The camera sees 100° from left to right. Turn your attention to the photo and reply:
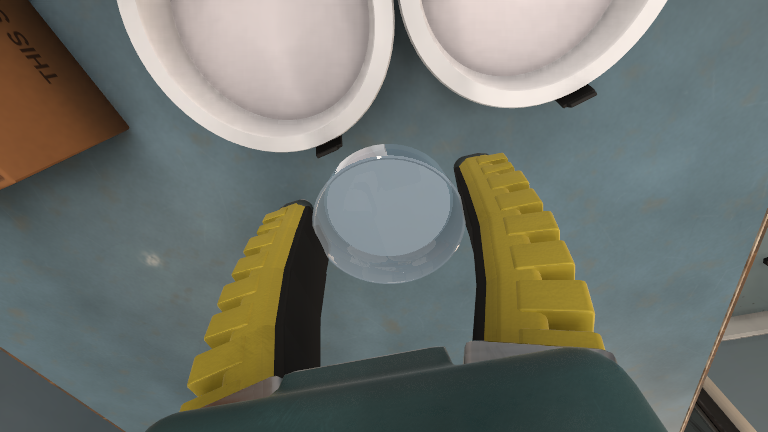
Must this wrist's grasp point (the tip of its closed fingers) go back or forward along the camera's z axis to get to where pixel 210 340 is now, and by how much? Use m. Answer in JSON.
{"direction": "back", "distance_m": 0.056}

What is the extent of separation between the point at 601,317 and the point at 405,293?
243 mm

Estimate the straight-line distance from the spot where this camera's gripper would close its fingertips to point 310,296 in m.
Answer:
0.049

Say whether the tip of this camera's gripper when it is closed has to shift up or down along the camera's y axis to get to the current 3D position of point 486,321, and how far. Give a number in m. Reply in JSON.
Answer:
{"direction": "down", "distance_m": 0.023}

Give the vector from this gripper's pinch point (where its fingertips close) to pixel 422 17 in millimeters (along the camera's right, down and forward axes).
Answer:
(19, -104, 33)

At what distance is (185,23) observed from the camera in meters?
0.196

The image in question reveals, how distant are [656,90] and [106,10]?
0.406 m

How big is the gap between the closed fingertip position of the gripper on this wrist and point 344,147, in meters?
0.151

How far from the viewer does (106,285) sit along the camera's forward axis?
0.361m

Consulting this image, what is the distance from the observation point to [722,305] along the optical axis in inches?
15.11

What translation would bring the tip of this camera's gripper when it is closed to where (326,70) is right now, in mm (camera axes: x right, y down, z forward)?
(-39, -93, 70)

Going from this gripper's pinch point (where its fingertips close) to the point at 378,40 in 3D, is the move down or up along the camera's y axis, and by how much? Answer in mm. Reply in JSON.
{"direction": "up", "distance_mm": 95}

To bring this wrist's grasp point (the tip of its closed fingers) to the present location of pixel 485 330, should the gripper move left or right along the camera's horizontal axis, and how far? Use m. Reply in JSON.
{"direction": "right", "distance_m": 0.019}

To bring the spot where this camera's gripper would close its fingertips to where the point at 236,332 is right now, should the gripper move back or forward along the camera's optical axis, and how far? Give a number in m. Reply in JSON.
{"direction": "back", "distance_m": 0.058}

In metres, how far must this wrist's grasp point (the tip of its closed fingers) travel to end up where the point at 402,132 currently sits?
0.147

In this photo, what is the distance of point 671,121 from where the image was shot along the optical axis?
26.6 centimetres

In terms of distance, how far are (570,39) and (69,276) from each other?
0.513 metres

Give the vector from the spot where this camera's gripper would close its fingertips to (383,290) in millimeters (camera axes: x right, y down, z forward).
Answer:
(-2, 86, 227)

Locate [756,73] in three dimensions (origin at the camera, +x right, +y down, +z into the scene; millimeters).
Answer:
(283, -108, 247)

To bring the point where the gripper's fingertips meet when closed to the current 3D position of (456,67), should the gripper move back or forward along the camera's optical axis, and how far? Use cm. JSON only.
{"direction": "forward", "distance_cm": 4.7}
